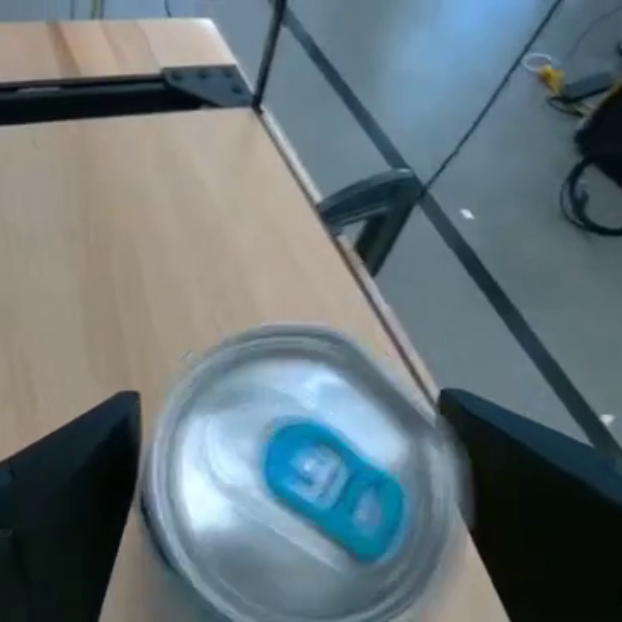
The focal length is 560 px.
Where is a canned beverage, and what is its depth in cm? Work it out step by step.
Position in the image: (303, 493)
Opposite edges: (144, 473), (460, 473)
Size in pixels = 460 - 144 = 316 px
Physical size ≈ 5.3 cm
Depth = focal length × physical size / size in pixels = 560 × 5.3 / 316 = 9.4 cm
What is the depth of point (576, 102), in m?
2.278
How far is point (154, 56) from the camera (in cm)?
45.0
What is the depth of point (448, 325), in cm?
146.6
